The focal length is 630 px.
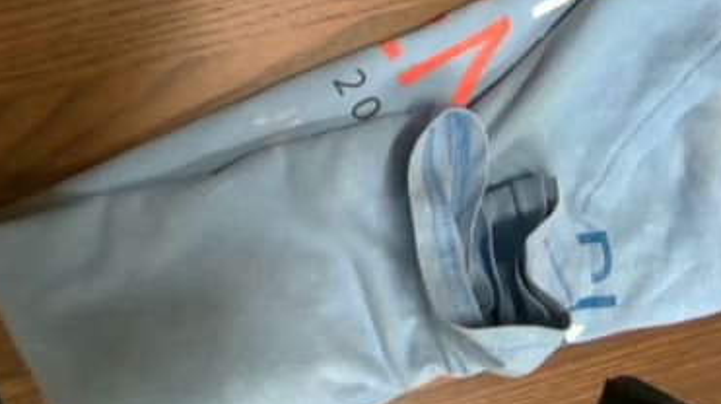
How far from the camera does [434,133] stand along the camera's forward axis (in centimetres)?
28.6

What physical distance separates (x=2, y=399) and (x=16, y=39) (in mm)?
166

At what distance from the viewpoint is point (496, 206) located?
314 mm

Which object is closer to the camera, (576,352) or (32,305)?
(32,305)

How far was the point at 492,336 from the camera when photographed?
0.972ft

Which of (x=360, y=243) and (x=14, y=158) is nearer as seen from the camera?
(x=14, y=158)

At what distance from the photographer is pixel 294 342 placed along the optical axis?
1.034 ft

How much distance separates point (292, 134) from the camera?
0.948 feet

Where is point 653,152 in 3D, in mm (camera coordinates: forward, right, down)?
(333, 147, -26)

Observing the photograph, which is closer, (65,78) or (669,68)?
(65,78)

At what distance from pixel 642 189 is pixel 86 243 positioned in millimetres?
275

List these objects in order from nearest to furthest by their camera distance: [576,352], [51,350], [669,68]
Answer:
[51,350], [669,68], [576,352]

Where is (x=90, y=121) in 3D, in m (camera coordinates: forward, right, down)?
(0.264, -0.118, -0.035)

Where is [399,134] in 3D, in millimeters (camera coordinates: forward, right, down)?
(302, 18, -32)

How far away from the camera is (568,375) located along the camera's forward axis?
363mm

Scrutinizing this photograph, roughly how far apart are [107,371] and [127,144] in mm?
110

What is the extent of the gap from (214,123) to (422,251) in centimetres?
11.1

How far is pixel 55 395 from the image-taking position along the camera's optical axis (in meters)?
0.290

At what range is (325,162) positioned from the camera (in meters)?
0.296

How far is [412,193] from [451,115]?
0.039m

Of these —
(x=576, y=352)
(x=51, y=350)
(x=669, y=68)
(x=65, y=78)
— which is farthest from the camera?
(x=576, y=352)

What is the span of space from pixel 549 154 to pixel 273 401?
18.3cm

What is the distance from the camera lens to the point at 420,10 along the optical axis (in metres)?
0.290
